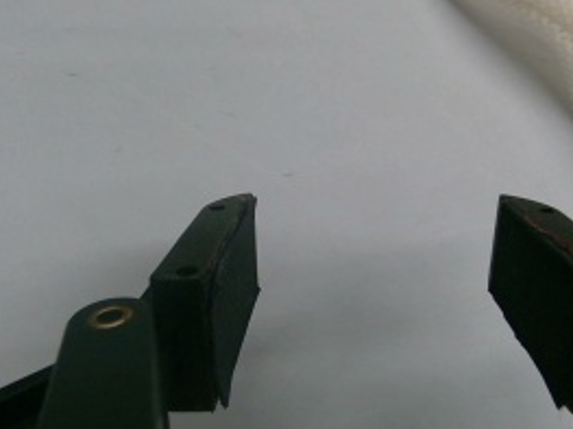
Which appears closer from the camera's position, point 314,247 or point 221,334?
point 221,334

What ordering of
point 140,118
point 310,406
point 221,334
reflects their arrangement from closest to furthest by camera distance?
1. point 221,334
2. point 310,406
3. point 140,118

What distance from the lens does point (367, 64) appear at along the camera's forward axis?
19.4 centimetres

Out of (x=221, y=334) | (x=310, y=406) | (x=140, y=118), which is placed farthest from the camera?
(x=140, y=118)

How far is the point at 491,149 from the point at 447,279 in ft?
0.217

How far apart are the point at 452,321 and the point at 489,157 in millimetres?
73

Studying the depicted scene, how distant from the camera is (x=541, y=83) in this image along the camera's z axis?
0.206m

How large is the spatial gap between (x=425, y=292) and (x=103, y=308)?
0.091 metres

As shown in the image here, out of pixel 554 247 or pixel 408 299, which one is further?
pixel 408 299

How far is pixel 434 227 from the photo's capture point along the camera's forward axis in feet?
0.482

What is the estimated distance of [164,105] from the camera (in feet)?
0.528

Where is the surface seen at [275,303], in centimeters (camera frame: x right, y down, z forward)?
(-0.2, 2.3, 12.4)

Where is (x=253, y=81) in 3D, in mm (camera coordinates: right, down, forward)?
(-12, -49, 176)

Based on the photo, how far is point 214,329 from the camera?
0.231 feet

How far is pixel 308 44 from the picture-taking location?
0.640 feet

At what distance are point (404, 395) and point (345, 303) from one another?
27 millimetres

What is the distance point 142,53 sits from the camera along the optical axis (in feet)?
0.574

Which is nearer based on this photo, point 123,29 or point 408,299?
point 408,299

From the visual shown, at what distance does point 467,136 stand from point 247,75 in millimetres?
87

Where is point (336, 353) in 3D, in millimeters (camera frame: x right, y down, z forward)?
(13, 35, 118)

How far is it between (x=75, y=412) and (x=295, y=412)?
0.214 ft

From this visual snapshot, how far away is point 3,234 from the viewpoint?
0.125 metres

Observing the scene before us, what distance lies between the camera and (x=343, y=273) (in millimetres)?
132
